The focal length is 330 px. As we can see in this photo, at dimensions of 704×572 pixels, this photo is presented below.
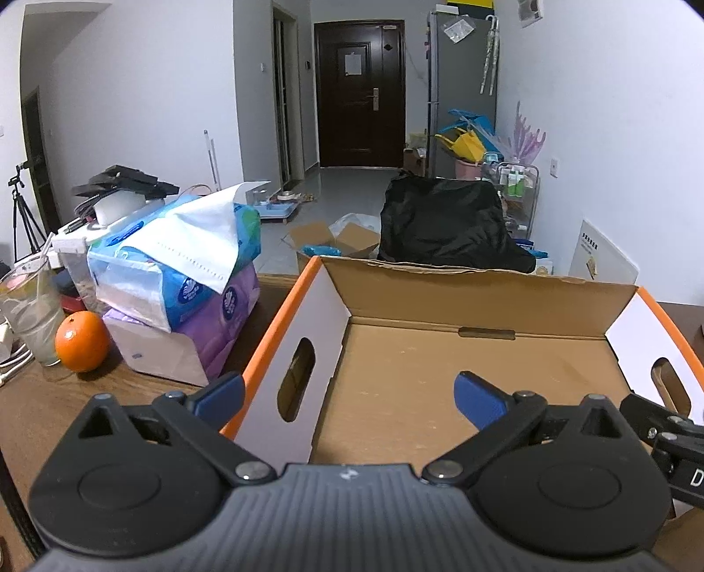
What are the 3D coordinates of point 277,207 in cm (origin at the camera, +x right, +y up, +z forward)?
(-58.8, 69.1, 255.6)

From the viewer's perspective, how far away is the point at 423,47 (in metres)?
3.23

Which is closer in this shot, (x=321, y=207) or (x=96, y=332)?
(x=96, y=332)

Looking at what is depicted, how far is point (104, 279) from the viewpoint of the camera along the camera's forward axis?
0.21 m

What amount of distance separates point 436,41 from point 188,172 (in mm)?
2241

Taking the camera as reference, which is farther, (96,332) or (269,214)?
(269,214)

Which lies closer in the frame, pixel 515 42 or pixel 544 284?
pixel 544 284

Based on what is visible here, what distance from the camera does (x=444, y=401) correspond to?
233 millimetres

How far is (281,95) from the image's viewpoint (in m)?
2.93

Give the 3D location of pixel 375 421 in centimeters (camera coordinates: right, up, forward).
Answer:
(1.8, -9.0, 22.0)

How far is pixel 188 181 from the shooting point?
2356 millimetres

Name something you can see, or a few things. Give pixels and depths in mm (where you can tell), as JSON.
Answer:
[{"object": "open cardboard box", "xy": [484, 308], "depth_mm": 281}, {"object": "glass", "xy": [33, 321]}, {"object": "black-covered chair", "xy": [445, 225], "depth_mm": 1246}]

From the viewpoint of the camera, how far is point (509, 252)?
3.553 feet

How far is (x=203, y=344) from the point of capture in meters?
0.23

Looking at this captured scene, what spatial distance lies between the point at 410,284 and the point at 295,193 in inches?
114.35

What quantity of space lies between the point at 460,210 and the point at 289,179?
8.881 ft

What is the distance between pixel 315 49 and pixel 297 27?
23.70 inches

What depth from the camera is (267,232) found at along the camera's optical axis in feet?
7.84
